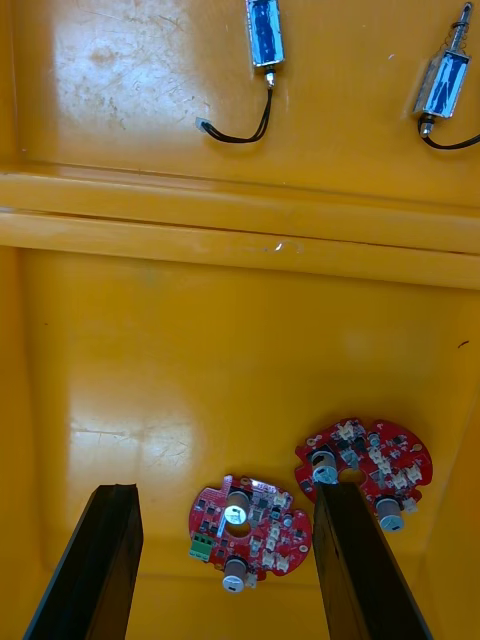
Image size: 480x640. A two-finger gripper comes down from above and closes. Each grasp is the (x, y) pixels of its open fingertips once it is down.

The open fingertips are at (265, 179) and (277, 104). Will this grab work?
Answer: No

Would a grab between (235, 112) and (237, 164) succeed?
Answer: Yes

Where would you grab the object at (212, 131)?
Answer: [[231, 166], [235, 108]]

